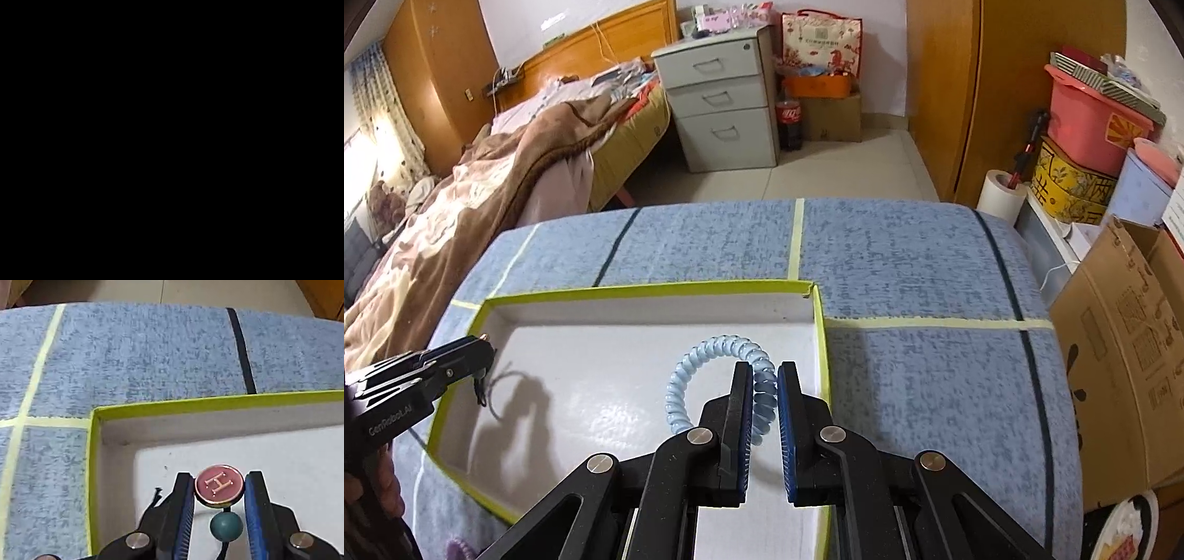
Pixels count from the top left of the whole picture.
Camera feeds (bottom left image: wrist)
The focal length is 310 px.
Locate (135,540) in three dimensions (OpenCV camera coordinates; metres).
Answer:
(-0.011, 0.032, 0.078)

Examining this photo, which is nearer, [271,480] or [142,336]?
[271,480]

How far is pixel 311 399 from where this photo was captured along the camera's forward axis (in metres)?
0.17

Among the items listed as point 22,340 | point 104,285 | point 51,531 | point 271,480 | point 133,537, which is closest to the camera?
point 133,537

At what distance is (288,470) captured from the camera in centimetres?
17.6

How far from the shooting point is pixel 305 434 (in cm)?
19.2

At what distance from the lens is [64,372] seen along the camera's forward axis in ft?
0.69

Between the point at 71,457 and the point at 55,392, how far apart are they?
0.05 meters

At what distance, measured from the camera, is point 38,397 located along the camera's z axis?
19.7 centimetres

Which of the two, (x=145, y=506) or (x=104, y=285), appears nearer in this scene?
(x=145, y=506)

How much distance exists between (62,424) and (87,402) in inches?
0.90

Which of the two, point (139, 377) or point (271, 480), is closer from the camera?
point (271, 480)

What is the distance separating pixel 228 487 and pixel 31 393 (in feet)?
0.50

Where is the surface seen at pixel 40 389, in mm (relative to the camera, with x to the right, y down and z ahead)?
(-93, -20, 201)

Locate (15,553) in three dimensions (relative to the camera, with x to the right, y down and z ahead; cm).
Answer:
(-8.6, 7.1, 13.8)

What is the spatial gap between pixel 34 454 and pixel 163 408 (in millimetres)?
85

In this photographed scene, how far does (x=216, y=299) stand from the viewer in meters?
1.17

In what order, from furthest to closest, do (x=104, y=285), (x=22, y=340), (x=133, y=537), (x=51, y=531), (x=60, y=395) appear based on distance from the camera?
(x=104, y=285), (x=22, y=340), (x=60, y=395), (x=51, y=531), (x=133, y=537)

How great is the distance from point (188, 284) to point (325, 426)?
1180 millimetres

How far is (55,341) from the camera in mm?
228

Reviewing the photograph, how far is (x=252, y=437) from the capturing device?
7.43 inches

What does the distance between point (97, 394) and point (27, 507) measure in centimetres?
8.7

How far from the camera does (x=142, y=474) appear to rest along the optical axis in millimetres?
171
